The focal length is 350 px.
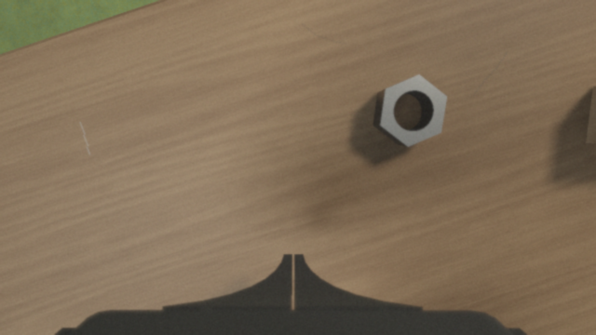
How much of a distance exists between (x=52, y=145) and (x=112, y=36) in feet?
0.182

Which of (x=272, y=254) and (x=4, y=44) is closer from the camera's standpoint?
(x=272, y=254)

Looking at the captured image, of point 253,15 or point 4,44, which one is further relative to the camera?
point 4,44

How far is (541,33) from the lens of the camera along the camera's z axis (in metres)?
0.153

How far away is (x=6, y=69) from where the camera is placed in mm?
151

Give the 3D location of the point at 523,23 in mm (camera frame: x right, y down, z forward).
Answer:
(99, -63, 152)

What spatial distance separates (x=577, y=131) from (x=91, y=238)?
228mm

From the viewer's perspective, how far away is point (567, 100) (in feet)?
0.514

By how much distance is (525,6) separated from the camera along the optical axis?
15.2cm

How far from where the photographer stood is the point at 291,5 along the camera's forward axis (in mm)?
150

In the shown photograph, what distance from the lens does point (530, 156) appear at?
0.159m

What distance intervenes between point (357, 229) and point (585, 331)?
125 mm

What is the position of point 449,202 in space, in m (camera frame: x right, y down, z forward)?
(0.070, 0.016, 0.161)

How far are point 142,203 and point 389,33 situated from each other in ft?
0.441

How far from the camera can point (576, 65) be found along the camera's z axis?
0.509ft

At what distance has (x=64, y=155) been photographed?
0.155 m

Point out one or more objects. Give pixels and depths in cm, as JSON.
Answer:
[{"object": "nut", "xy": [428, 109], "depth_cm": 14.8}]
